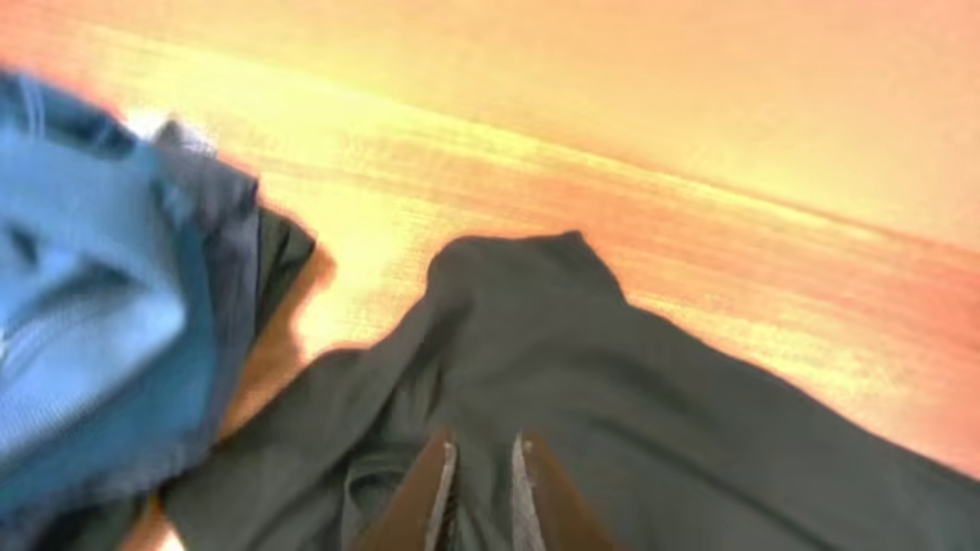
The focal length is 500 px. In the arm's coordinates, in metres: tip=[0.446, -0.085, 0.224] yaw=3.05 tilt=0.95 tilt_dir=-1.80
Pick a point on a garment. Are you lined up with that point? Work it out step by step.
Garment: pixel (715, 464)
Going straight down, the gripper lands at: (410, 508)
Gap right in the image ≈ 0.215 m
Gap up in the image ≈ 0.032 m
Image right, in the arm's axes = (cos(yaw), sin(yaw)) = (cos(3.05), sin(3.05)) = (-0.996, 0.091)
Image up, in the arm's axes = (-sin(yaw), cos(yaw)) = (-0.091, -0.996)
Move = gap right * image right + gap up * image up = 0.215 * (-0.996, 0.091) + 0.032 * (-0.091, -0.996) = (-0.217, -0.012) m
Goal = tip + move = (0.446, -0.085) + (-0.217, -0.012) = (0.229, -0.097) m
Distance to move = sqrt((-0.217)^2 + (-0.012)^2) = 0.217 m
Lined up (within 0.02 m)? 0.217 >= 0.02, so no
